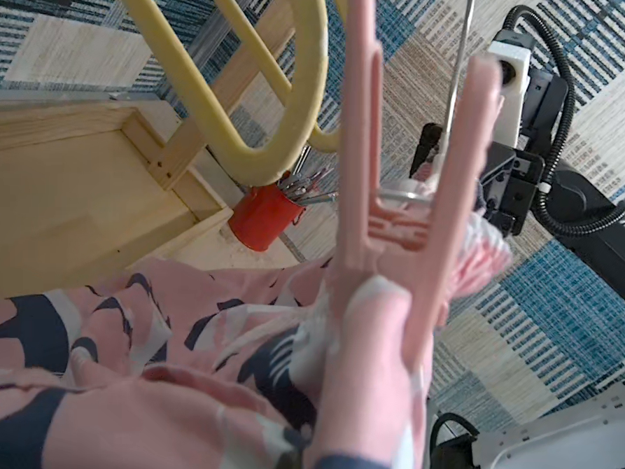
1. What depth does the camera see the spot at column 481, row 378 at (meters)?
~0.840 m
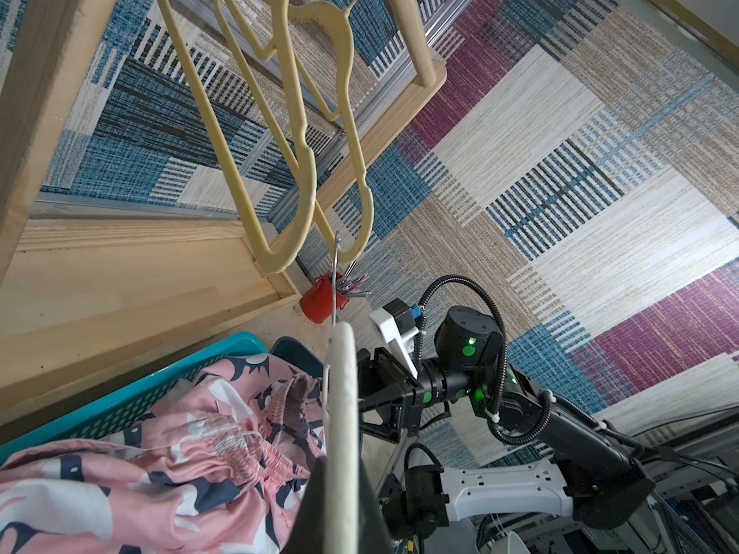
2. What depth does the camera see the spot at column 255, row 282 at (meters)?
~0.671 m
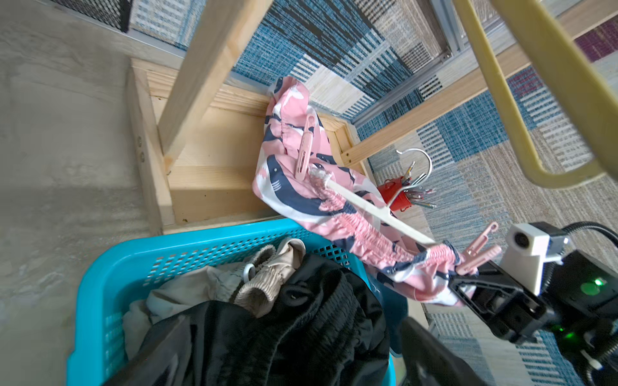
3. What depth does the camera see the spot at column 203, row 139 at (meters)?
~0.348 m
